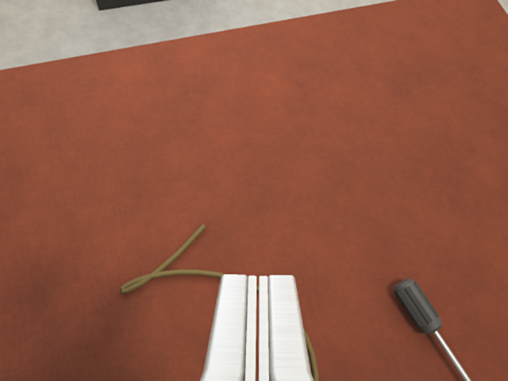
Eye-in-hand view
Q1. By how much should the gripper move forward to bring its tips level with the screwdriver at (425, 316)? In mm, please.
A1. 146mm

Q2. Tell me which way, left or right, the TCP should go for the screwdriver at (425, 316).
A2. Right

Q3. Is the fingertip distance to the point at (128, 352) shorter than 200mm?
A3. Nope

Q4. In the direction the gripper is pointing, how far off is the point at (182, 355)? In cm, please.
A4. 10.7cm

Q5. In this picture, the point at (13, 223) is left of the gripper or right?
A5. Left

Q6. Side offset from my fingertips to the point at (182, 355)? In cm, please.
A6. Left: 6.9cm

